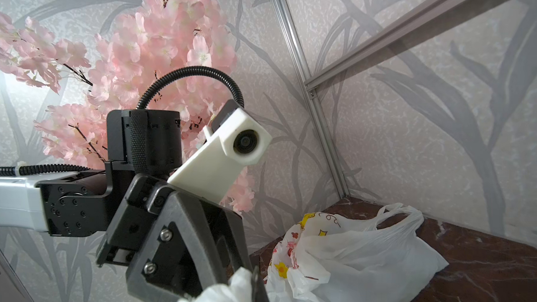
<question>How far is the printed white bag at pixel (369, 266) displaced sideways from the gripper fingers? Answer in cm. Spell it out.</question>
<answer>right by twenty-two centimetres</answer>
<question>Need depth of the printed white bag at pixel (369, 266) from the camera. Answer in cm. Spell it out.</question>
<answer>thirty-seven centimetres</answer>
